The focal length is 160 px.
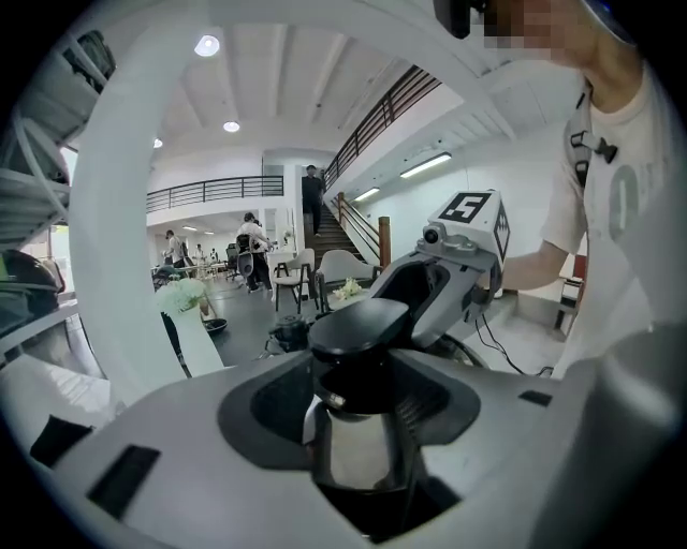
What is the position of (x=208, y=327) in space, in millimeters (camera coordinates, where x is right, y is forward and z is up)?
(-1467, 1360, -576)

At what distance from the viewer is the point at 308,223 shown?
7.576 ft

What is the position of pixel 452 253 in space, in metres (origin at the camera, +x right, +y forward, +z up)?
(0.115, 0.160, 0.022)

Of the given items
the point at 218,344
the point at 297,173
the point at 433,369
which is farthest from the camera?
the point at 297,173

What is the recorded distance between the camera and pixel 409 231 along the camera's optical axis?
3.78 m

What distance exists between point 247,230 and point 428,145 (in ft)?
11.88

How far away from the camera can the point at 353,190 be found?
14.906 ft

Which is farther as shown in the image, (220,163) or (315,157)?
(315,157)

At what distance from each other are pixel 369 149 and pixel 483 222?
351.8cm

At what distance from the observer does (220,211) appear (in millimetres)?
4593

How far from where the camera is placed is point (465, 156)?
2.17 meters

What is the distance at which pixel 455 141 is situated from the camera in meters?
2.02

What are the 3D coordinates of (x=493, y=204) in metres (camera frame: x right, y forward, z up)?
(0.150, 0.127, 0.072)

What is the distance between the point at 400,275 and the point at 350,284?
3.264 ft

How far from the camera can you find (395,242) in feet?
14.10

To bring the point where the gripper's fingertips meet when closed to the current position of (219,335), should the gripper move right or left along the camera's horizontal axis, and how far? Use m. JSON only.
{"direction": "left", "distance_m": 1.386}

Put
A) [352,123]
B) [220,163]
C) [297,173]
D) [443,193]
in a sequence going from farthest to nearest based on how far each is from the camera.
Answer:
[352,123]
[220,163]
[443,193]
[297,173]

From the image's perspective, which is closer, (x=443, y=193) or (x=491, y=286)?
(x=491, y=286)

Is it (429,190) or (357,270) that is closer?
(357,270)

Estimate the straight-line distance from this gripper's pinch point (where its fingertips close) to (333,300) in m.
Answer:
0.98

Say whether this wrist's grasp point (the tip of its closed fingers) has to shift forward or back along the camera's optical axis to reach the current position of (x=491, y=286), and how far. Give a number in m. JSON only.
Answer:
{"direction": "forward", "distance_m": 0.030}

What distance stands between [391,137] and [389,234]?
165.7 cm

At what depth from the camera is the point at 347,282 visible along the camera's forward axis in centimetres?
120.1

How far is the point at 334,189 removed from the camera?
4702 millimetres

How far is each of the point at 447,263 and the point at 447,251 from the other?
0.02 meters

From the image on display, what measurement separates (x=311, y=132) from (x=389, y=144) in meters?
4.83

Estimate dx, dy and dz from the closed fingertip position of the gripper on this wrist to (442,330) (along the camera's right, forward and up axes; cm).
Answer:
(7.1, 0.9, 0.6)
